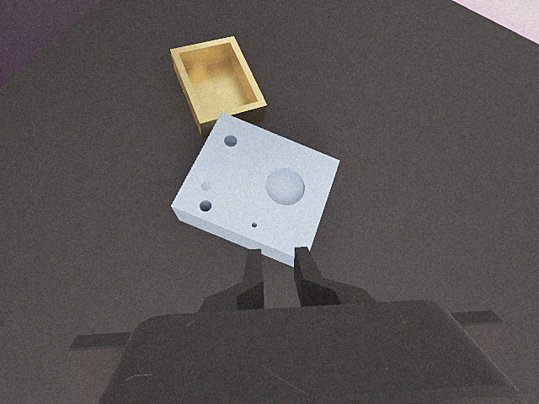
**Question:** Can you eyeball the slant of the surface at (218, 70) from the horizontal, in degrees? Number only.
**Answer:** 0

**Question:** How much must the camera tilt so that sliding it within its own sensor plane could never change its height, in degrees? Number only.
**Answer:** 20

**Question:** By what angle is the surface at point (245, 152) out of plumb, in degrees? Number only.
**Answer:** 90

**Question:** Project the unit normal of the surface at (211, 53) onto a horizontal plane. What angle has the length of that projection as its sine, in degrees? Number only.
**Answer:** 90

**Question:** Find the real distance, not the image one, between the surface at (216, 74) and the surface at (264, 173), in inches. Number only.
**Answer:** 7

